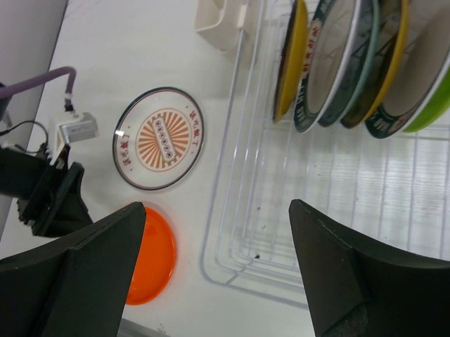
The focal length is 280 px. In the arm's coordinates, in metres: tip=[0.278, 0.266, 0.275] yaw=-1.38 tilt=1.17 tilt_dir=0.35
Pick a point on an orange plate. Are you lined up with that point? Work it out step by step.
Orange plate: at (155, 263)
Spot straight below the gripper: (289, 230)
Gap right in the image ~ -0.207 m
Gap up in the image ~ -0.045 m
Image right, in the arm's axes = (cos(yaw), sin(yaw)) = (cos(-1.38), sin(-1.38)) = (0.190, -0.982)
Image up, in the arm's axes = (-sin(yaw), cos(yaw)) = (0.982, 0.190)
Move = gap right * image right + gap up * image up = -0.207 * (0.190, -0.982) + (-0.045) * (0.982, 0.190) = (-0.084, 0.195) m
New position = tip + move = (0.278, 0.266) + (-0.084, 0.195) = (0.194, 0.461) m
Distance to move = sqrt((-0.084)**2 + 0.195**2) = 0.212 m
Lined up (within 0.02 m)? 0.212 >= 0.02, so no
